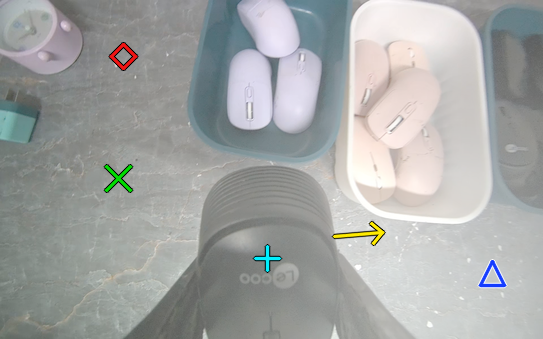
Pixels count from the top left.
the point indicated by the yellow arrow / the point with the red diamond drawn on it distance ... 43.2 cm
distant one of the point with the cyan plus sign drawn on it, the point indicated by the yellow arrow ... the point indicated by the yellow arrow
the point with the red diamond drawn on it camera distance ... 27.3 cm
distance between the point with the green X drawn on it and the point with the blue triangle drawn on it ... 51.6 cm
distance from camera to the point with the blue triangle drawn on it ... 25.8 cm
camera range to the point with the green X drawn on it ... 24.9 cm
